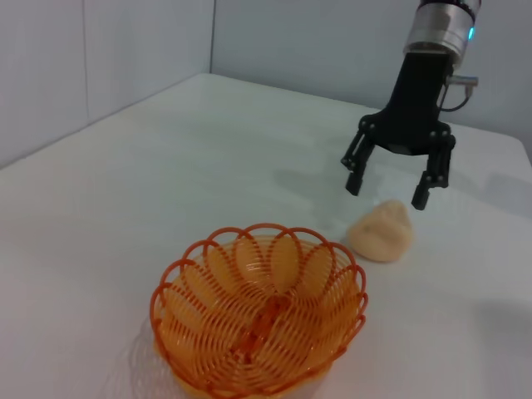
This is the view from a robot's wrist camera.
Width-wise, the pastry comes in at 5.9 cm.
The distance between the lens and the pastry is 47.6 cm.
